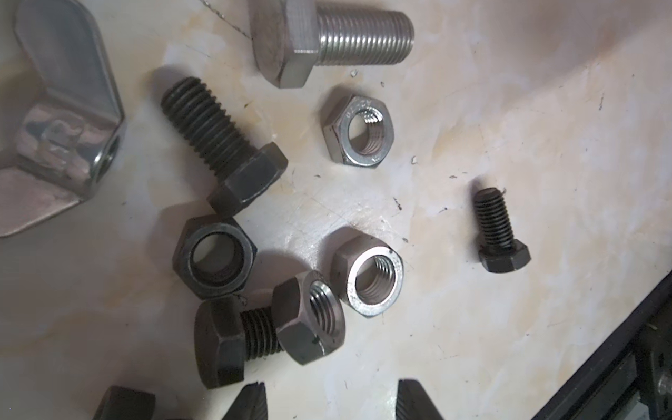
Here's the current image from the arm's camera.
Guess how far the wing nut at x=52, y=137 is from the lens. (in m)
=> 0.072
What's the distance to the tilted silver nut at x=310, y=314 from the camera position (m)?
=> 0.100
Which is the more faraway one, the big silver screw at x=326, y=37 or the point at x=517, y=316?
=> point at x=517, y=316
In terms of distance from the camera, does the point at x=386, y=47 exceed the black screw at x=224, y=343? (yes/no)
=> yes
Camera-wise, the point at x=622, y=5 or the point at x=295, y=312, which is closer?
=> point at x=295, y=312
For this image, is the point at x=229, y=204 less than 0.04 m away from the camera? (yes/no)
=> no
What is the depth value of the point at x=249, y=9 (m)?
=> 0.102
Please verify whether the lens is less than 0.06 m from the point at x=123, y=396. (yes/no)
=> no
